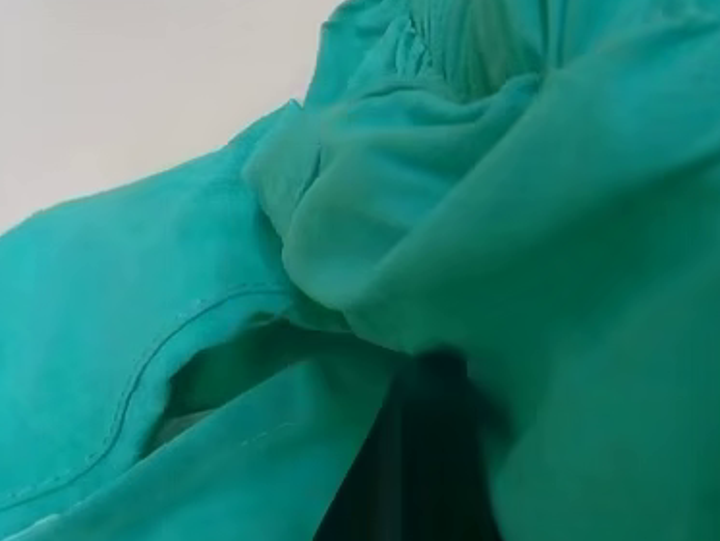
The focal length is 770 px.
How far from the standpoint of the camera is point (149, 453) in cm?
11.1

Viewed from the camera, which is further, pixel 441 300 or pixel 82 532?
pixel 82 532

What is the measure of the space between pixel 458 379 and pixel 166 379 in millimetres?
54

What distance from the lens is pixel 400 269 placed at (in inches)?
2.86

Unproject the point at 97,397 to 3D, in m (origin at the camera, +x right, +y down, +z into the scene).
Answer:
(-0.039, 0.019, 0.115)

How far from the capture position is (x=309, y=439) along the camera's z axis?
0.10m

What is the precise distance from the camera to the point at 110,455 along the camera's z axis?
111 millimetres

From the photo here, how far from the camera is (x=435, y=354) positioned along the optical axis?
0.245ft

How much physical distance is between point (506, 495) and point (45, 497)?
0.241 feet

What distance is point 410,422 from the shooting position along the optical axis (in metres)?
0.07

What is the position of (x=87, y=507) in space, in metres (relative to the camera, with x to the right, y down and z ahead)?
(-0.039, 0.034, 0.109)

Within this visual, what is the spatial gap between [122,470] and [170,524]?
0.035ft

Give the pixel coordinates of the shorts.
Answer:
(664, 223)

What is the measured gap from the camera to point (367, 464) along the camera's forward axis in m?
0.07

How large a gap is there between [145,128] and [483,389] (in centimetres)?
19.7

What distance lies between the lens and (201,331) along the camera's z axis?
0.11m

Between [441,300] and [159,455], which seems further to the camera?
[159,455]
